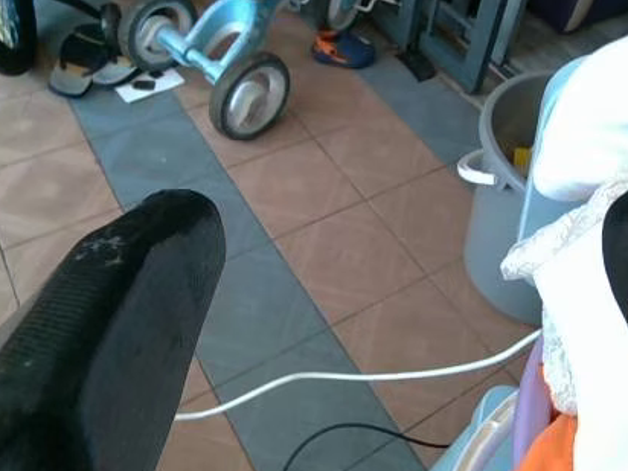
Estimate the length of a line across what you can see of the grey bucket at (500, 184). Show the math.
Real span ~ 34.7 cm
Opposite edges: (496, 307), (505, 83)
Span in the image = sqrt((505 - 496)**2 + (307 - 83)**2) = 224 px
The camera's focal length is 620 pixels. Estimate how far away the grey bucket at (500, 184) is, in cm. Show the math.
Depth = focal length * real span / span in the image = 620 * 34.7 / 224 = 96.0 cm
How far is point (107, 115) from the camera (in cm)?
117.1
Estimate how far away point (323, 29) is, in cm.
134.1
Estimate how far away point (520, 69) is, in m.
1.356
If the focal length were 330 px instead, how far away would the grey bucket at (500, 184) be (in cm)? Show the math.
Depth = focal length * real span / span in the image = 330 * 34.7 / 224 = 51.1 cm
